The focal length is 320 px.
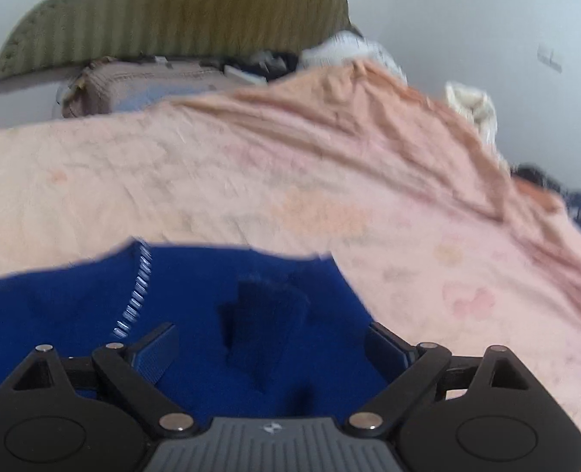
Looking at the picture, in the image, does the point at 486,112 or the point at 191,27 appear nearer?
the point at 486,112

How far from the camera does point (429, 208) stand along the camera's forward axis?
0.414 metres

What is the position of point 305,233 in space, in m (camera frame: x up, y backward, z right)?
(0.003, -0.316, 0.015)

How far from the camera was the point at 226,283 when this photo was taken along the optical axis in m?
0.240

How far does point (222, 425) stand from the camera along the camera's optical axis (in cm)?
5.8

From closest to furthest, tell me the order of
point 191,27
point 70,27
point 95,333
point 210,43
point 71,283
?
point 95,333, point 71,283, point 70,27, point 191,27, point 210,43

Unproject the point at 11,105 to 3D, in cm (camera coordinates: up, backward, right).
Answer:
(50.7, -79.5, -102.5)

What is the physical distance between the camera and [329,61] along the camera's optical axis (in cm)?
69.5

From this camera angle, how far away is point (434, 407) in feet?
0.203

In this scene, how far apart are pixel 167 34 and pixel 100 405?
1400 mm

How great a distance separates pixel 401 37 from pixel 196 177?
6.895 feet

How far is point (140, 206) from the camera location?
11.44 inches

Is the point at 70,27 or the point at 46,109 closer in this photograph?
the point at 70,27

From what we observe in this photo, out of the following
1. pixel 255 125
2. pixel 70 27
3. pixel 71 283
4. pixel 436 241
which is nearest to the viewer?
pixel 71 283

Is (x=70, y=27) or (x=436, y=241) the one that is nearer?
(x=436, y=241)

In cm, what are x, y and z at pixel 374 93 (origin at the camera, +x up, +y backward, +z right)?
(30.4, -62.8, 18.0)

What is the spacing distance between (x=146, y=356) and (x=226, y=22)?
149.6 centimetres

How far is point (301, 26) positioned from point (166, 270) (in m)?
1.679

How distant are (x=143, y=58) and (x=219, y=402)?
1.305 meters

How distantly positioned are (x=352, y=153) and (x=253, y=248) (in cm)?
25.9

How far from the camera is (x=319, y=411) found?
171 mm

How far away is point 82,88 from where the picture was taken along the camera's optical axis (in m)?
0.868

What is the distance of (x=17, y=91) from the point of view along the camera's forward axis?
786 mm
